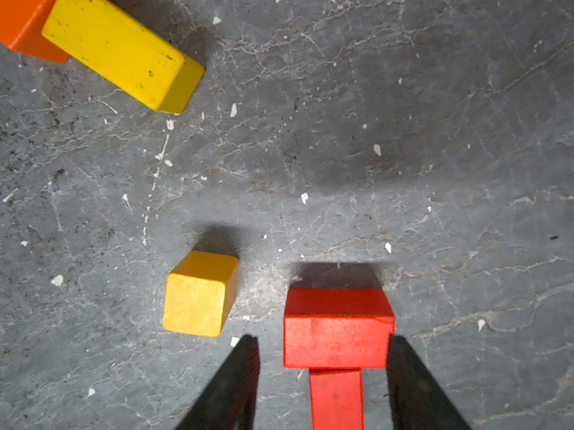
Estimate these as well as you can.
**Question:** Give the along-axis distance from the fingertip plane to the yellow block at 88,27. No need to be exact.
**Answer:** 8cm along the approach axis.

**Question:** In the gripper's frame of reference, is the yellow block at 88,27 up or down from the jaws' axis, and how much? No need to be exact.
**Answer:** Shift 9cm up.

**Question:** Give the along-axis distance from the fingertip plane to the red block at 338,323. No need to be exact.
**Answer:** 5cm along the approach axis.

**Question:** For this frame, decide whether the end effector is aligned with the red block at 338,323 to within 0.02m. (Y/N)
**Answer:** N

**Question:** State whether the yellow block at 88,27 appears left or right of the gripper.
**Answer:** Left.

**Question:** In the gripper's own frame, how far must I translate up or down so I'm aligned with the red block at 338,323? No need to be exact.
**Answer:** Move 5cm down.

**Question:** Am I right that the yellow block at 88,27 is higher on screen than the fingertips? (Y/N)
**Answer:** Y.

